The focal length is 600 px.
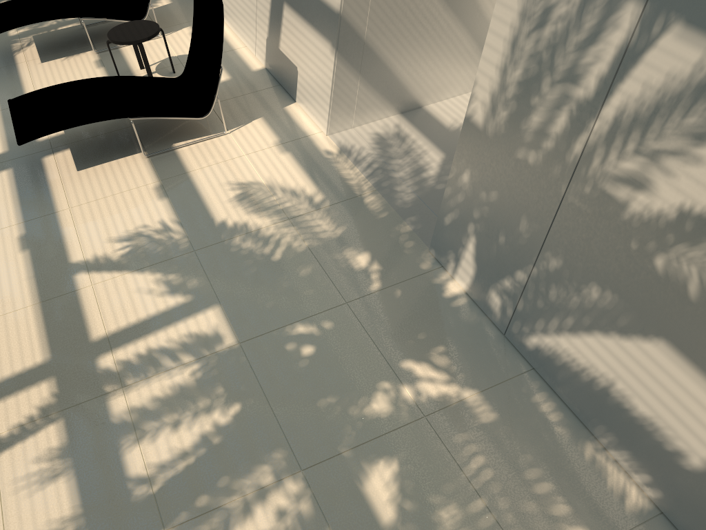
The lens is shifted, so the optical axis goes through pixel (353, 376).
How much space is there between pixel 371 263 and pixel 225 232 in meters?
1.29

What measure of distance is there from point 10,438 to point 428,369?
8.80ft

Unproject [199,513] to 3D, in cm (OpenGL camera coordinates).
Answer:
(-86, -77, -337)

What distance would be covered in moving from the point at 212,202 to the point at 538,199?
2.92 m

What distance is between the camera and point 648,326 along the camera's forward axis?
3.02m

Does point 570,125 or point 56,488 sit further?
point 56,488

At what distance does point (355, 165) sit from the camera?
5465 millimetres

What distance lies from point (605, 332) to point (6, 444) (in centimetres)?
363

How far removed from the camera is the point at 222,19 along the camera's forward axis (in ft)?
17.1

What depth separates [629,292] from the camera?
308 centimetres

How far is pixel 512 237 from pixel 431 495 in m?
1.68

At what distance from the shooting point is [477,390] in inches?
149

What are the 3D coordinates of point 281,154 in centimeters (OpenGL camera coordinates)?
(-67, 208, -565)

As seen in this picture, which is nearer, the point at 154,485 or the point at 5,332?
the point at 154,485

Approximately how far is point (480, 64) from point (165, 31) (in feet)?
18.4

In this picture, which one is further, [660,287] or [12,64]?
[12,64]

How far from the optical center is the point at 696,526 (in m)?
3.04

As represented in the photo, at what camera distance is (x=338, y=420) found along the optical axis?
146 inches

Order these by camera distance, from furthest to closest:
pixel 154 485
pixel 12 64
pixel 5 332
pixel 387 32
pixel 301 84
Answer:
pixel 12 64 > pixel 301 84 > pixel 387 32 > pixel 5 332 > pixel 154 485

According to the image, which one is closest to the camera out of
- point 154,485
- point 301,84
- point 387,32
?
point 154,485

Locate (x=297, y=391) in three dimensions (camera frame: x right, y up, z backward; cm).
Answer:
(-36, -9, -387)

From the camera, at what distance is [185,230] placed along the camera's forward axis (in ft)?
16.4

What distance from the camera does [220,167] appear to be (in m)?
5.57
